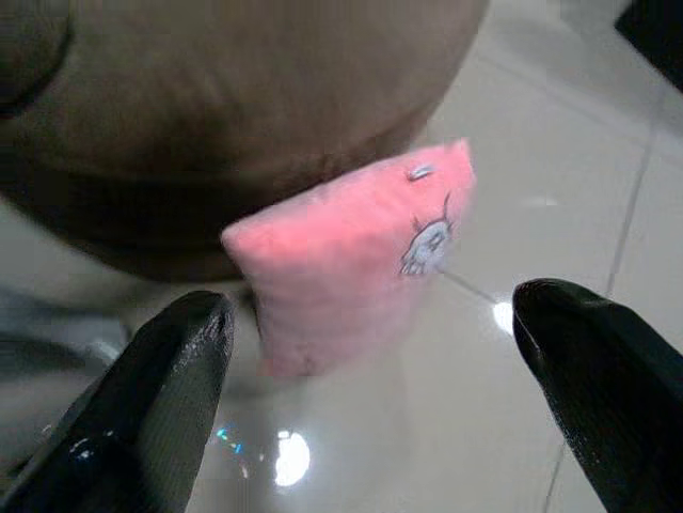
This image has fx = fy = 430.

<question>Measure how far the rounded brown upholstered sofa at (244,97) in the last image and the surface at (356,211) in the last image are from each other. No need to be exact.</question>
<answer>Looks like 6 inches.</answer>
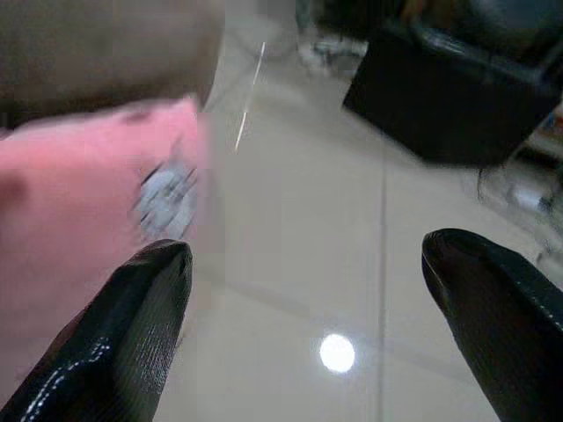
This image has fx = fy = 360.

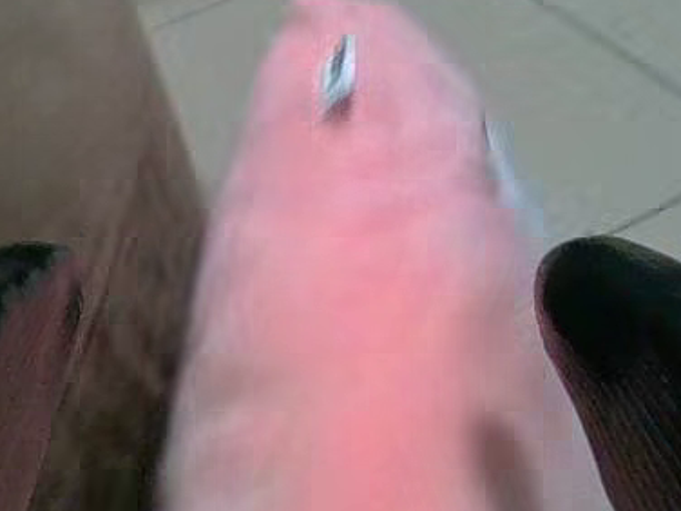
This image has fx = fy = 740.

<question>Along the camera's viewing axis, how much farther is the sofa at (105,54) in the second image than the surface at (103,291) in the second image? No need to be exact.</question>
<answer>11 inches, approximately.</answer>
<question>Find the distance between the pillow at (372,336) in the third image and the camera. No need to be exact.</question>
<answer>Depth: 6 inches.</answer>
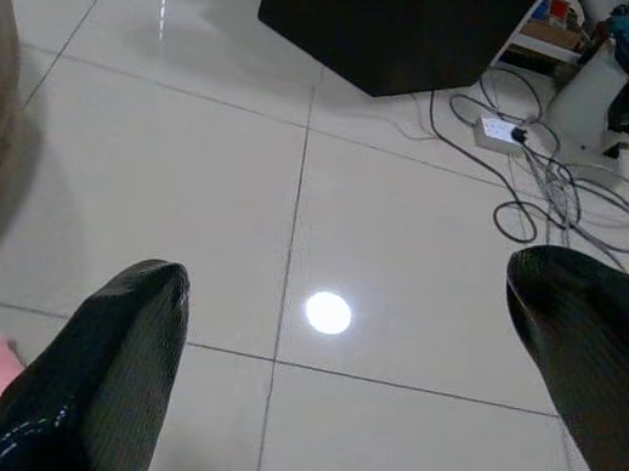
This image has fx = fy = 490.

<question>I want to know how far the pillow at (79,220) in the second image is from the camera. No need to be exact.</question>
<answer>Looks like 11 inches.</answer>
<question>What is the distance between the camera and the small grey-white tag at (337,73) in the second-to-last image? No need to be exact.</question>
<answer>Somewhere near 9 inches.</answer>
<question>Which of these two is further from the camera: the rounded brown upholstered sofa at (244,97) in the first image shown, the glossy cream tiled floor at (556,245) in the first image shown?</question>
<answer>The glossy cream tiled floor is further.</answer>
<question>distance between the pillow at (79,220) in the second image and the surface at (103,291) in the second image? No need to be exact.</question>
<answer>Looks like 10 inches.</answer>
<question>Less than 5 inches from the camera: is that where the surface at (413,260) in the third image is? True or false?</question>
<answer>False.</answer>
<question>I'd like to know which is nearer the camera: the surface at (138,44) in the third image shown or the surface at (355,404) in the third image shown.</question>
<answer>the surface at (355,404) in the third image shown</answer>
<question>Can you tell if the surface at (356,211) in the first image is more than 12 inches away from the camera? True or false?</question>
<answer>True.</answer>
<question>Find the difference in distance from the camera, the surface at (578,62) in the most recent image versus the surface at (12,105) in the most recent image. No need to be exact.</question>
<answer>My estimate is 30 inches.</answer>
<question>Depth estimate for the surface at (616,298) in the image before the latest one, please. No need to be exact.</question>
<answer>Depth: 4 inches.</answer>
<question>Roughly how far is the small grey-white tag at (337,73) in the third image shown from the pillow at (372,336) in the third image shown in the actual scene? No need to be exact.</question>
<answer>It comes to 4 inches.</answer>
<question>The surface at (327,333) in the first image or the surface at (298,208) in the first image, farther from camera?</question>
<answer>The surface at (327,333) in the first image is more distant.</answer>
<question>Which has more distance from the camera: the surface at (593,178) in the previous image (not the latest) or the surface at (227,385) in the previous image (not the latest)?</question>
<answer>It would be the surface at (593,178) in the previous image (not the latest).</answer>
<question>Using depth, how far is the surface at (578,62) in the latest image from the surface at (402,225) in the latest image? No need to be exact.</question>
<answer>Somewhere around 35 inches.</answer>
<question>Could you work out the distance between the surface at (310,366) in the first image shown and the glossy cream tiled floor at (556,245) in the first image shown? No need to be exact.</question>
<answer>About 23 inches, straight-line.</answer>
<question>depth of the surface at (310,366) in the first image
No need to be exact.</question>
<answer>Roughly 24 inches.</answer>
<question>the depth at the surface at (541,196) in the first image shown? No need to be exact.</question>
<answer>Around 37 inches.</answer>
